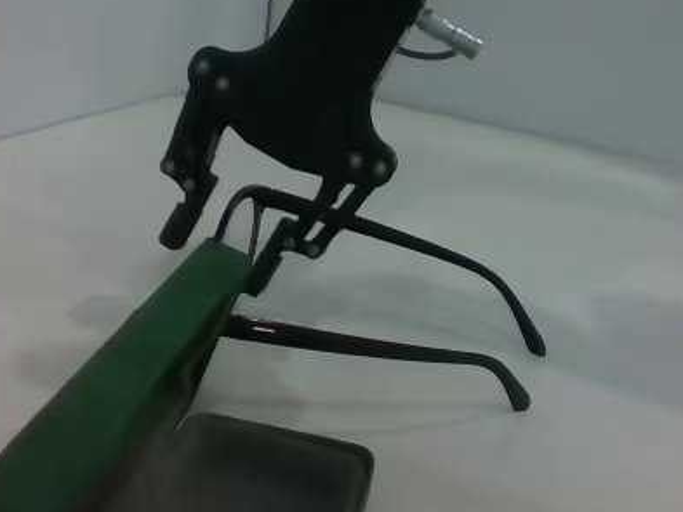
What's the range from the camera to the spot at (112, 26), in cm? -> The estimated depth of the spot at (112, 26) from the camera is 71.3 centimetres.
How far back from the lens is the spot at (341, 481), in cm? -> Relative to the camera, the spot at (341, 481) sits at a depth of 33.9 centimetres.
camera to the spot at (148, 486) distance pls
(Unit: cm) -> The scene depth at the spot at (148, 486) is 32.7 centimetres.
Depth to the spot at (245, 481), please. (Unit: cm) -> The distance between the camera and the spot at (245, 481) comes out to 33.5 centimetres.
Estimate the true distance between the spot at (245, 481) and the spot at (148, 486). (Unit: cm) -> Measured point to point, the spot at (245, 481) and the spot at (148, 486) are 3.0 centimetres apart.
The spot at (511, 162) further away than the spot at (47, 170)? -> yep
